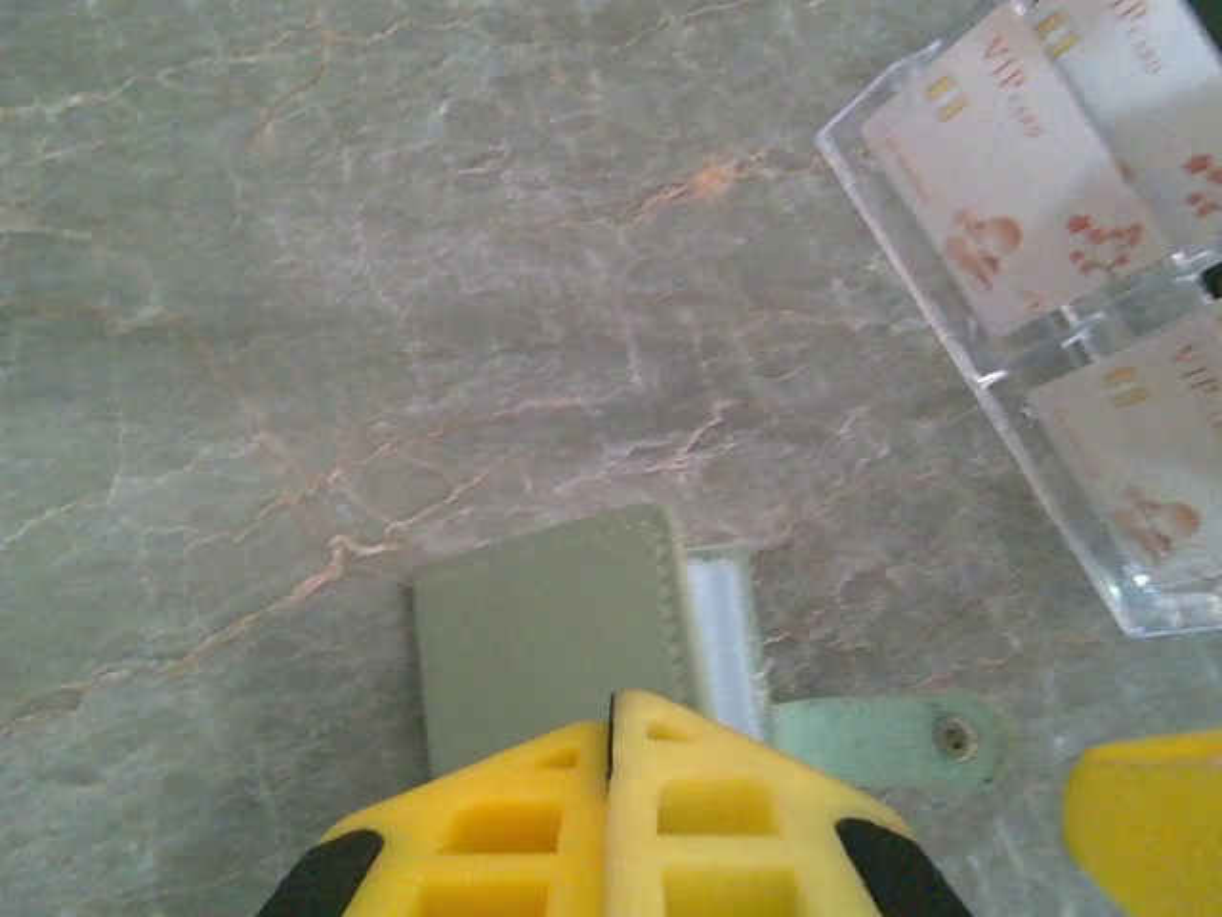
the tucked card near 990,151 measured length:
85 mm
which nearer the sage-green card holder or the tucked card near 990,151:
the sage-green card holder
